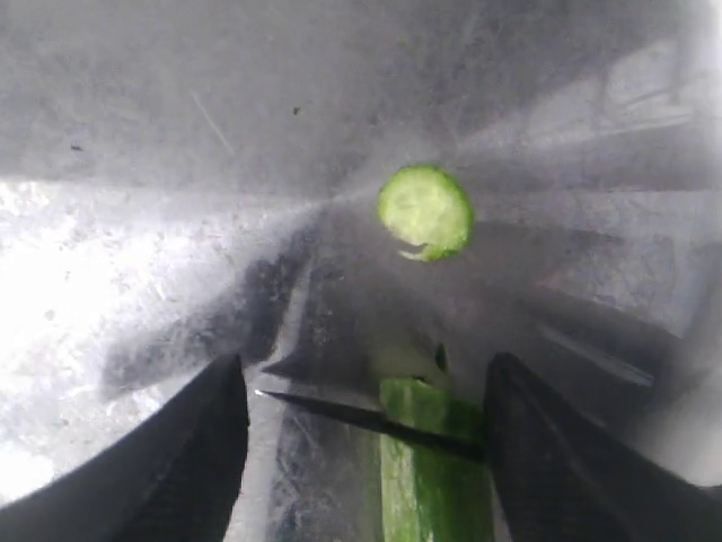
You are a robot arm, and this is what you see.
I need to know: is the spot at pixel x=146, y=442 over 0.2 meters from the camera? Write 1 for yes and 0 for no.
0

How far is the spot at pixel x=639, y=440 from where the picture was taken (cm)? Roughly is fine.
Around 15 centimeters.

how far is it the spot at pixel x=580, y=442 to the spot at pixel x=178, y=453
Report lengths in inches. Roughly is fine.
Around 2 inches.

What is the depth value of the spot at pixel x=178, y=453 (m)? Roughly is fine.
Around 0.08 meters.

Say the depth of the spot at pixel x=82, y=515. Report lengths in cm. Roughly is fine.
Around 6 centimeters.

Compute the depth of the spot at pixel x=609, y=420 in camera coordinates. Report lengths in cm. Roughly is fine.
Around 14 centimeters.

